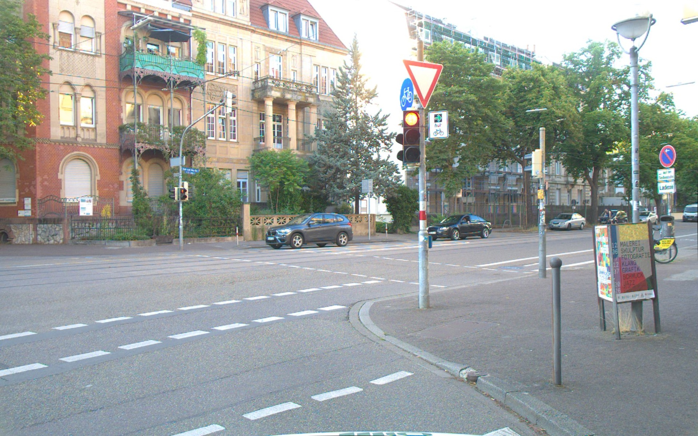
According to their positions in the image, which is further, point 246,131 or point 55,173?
point 246,131

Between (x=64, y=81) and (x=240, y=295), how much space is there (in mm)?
25783

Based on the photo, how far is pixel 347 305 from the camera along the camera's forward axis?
10.1m

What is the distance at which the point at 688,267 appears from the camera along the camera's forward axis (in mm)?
14101

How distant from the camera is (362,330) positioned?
7935mm

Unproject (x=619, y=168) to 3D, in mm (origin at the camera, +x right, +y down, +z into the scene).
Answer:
(28311, -4681, 62783)

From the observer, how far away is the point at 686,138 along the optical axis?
6560 centimetres

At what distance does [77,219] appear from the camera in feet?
99.7

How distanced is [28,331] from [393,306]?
5.53 metres

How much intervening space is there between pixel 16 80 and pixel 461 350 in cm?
2757

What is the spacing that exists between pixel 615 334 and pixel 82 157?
1241 inches

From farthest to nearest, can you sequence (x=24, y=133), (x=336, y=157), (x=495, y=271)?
(x=336, y=157)
(x=24, y=133)
(x=495, y=271)

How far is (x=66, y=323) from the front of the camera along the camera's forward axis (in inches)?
344

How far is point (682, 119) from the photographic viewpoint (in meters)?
66.1

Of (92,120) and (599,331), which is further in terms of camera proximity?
(92,120)

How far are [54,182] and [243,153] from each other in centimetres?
1235

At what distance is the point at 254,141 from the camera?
40623 millimetres

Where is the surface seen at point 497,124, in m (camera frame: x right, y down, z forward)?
(9.97, -6.01, 40.90)

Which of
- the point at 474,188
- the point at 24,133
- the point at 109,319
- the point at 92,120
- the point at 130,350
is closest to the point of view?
the point at 130,350

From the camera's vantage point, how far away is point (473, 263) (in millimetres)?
18712

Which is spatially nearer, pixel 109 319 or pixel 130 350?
pixel 130 350

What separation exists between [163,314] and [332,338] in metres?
3.22

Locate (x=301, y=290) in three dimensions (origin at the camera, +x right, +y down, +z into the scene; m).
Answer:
(-1.09, 1.48, 11.95)
